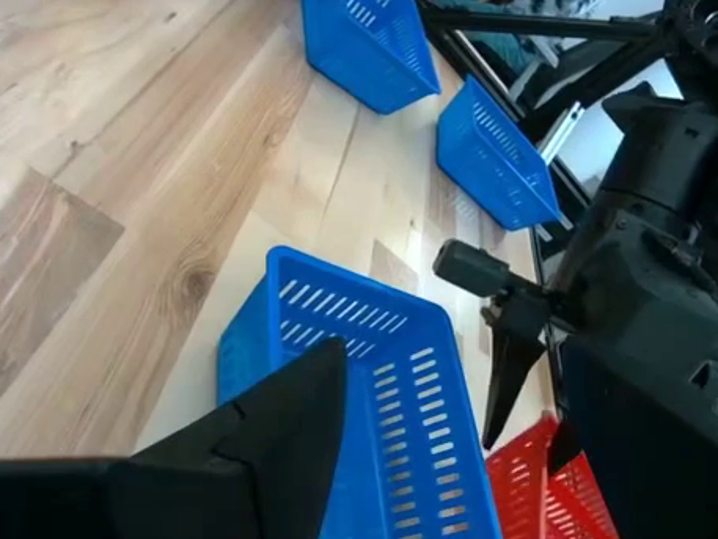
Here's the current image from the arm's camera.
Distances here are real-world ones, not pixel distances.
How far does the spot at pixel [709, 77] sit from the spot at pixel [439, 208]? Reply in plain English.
Straight-line distance, the spot at pixel [439, 208] to the spot at pixel [709, 77]: 27.0 centimetres.
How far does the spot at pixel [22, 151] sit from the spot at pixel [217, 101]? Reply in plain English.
Straight-line distance, the spot at pixel [217, 101] to the spot at pixel [22, 151]: 12.6 centimetres.
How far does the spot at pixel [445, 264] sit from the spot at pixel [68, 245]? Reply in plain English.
Straight-line distance, the spot at pixel [68, 245] to the spot at pixel [445, 264]: 16.5 centimetres.
